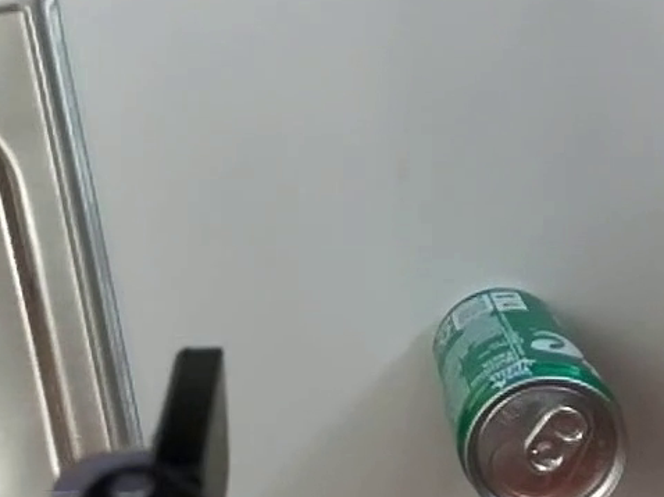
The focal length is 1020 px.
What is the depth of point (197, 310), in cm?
43.2
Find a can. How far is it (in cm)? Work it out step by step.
Location: (529, 399)
Opposite edges: (451, 425), (604, 383)
Apparent size = √((604 - 451)² + (425 - 383)²) = 159 px
Real size ≈ 5.3 cm
Distance = focal length · real size / apparent size = 1020 · 5.3 / 159 = 34.0 cm
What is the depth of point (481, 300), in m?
0.42
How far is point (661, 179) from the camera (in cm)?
41.3
